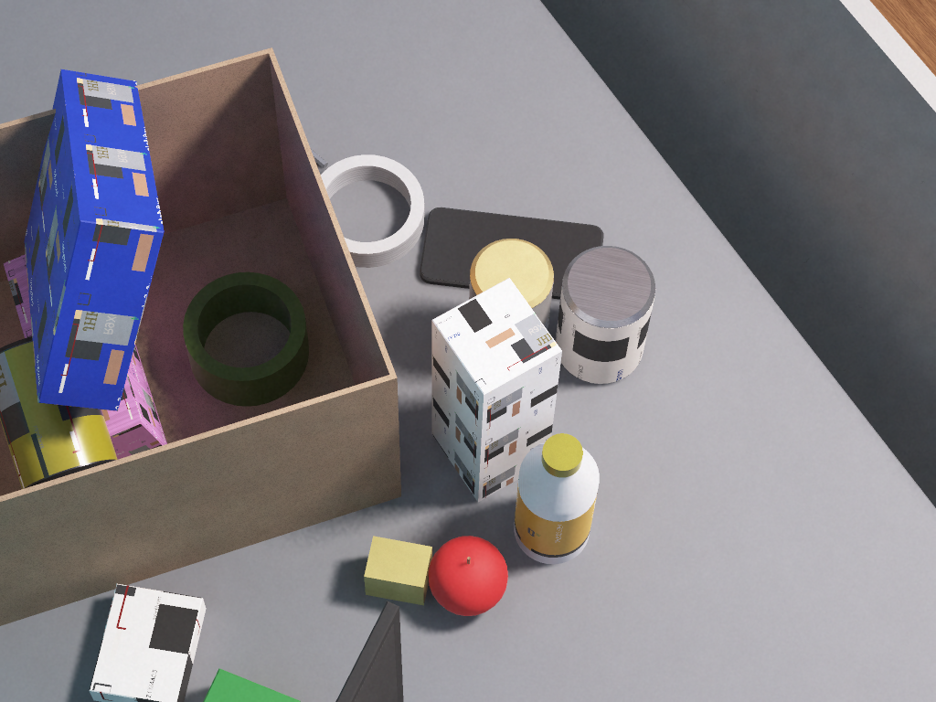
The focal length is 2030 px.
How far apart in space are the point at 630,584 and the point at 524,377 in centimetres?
23.2

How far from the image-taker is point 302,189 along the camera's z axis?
162.3 centimetres

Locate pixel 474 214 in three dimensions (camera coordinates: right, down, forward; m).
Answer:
(0.006, -0.118, 1.746)

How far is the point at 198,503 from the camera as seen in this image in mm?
1510

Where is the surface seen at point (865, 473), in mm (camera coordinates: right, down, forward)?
(324, 99, 1652)

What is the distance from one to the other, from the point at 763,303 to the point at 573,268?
8.02 inches

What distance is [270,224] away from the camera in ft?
5.723

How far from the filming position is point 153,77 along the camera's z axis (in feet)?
5.951

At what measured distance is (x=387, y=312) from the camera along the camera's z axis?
171.1 centimetres

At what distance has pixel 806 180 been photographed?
1786 millimetres

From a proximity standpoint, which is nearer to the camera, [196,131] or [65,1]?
[196,131]

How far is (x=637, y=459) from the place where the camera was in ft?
5.428

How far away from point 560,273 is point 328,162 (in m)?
0.231

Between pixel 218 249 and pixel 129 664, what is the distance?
379mm

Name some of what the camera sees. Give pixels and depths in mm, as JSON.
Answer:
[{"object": "block", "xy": [398, 570], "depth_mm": 1564}, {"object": "bottle", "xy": [556, 500], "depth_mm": 1511}]

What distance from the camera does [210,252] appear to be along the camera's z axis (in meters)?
1.731

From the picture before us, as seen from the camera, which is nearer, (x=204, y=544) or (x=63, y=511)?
(x=63, y=511)

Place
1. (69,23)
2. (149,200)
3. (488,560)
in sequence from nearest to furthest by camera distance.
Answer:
(149,200) → (488,560) → (69,23)
